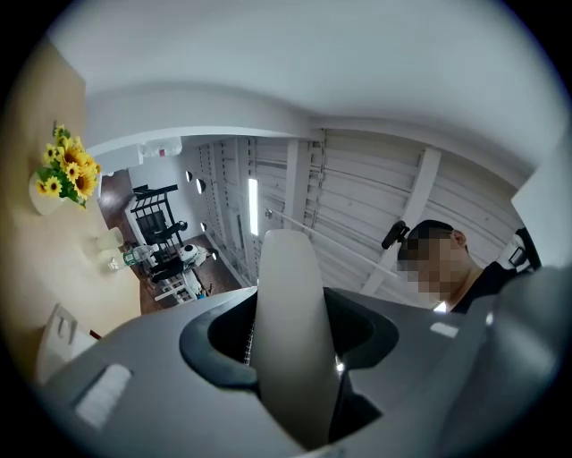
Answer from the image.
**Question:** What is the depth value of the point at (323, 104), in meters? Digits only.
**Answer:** 0.896

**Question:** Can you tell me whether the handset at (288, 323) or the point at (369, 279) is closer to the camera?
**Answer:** handset at (288, 323)

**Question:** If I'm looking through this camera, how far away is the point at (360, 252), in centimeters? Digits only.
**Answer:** 193.2

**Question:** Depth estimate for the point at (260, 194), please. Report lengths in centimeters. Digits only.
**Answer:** 333.3

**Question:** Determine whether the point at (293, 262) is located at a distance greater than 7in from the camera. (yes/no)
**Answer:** No.

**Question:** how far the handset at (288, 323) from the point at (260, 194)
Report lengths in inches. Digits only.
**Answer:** 135.3

